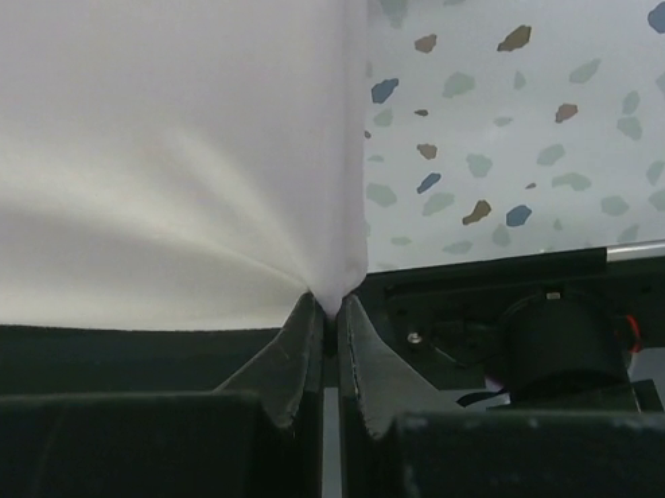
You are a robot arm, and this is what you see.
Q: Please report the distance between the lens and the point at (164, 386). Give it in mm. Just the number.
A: 437
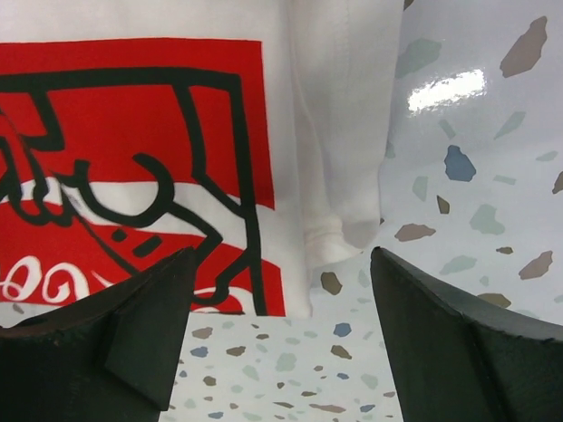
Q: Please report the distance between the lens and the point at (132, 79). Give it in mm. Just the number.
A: 136
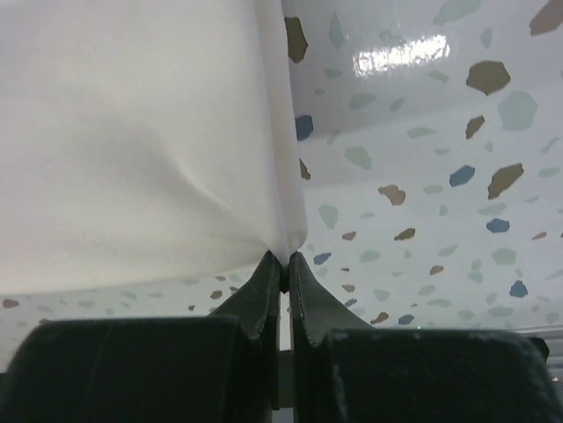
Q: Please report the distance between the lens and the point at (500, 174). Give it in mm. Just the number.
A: 204
